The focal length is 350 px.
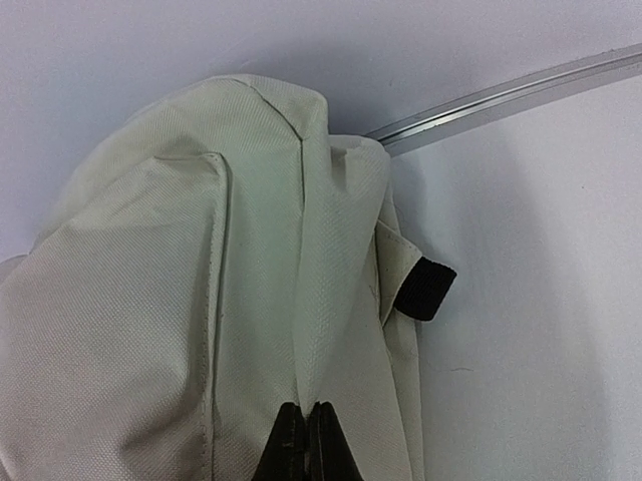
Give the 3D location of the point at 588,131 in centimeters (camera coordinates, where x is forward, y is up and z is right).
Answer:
(14.6, 6.2, 15.6)

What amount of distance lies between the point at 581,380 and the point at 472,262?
8.0 cm

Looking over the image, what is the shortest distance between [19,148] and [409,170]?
1.197ft

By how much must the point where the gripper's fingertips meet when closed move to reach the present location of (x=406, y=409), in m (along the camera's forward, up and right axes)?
(0.050, -0.027, 0.041)

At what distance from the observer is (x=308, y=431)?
0.265 ft

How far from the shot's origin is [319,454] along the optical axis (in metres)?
0.069

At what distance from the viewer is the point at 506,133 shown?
178 mm

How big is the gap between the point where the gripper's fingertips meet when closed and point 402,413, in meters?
0.069

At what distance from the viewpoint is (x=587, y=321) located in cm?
11.7

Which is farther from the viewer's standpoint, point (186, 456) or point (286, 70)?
point (286, 70)

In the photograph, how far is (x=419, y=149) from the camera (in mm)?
209

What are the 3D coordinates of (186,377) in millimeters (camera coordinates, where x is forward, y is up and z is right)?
(146, -64, -60)

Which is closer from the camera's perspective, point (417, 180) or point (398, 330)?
point (398, 330)

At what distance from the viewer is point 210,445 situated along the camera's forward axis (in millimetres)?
130

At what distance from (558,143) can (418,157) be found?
0.088 meters

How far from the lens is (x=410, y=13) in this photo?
0.574ft

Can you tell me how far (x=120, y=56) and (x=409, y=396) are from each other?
0.274 m

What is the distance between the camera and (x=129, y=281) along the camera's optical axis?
6.70 inches

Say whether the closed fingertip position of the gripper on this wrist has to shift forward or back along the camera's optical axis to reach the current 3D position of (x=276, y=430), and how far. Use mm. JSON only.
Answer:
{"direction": "back", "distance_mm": 18}

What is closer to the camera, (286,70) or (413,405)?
(413,405)

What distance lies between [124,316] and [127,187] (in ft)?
0.279

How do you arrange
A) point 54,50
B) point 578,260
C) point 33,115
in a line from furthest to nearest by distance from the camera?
1. point 33,115
2. point 54,50
3. point 578,260

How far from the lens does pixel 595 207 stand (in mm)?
132

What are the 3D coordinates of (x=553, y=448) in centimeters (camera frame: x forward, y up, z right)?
(10.3, -8.7, 10.1)

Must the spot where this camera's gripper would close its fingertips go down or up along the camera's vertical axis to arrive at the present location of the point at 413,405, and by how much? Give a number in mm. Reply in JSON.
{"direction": "down", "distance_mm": 25}

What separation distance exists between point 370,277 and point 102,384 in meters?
0.149

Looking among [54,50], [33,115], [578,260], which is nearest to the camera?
[578,260]
